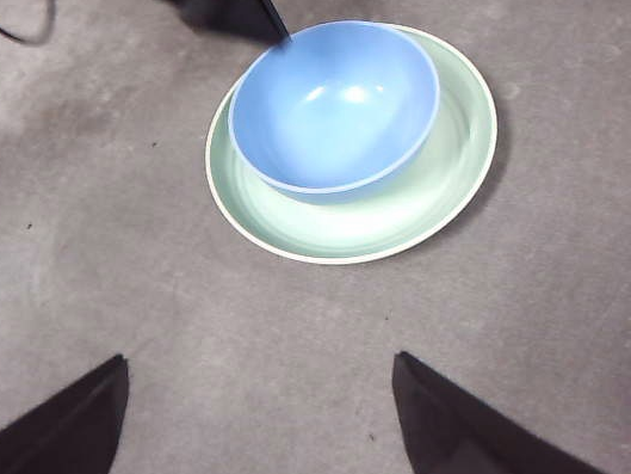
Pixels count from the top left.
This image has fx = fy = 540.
Horizontally, the blue bowl at (335, 106) falls on this side of the gripper in the photo: right
The position of the blue bowl at (335, 106), relative to the green plate at (377, 226) in the camera's left/right, up/down and forward/back directions, is 21 millimeters to the left, 94 millimeters up and 51 millimeters forward.
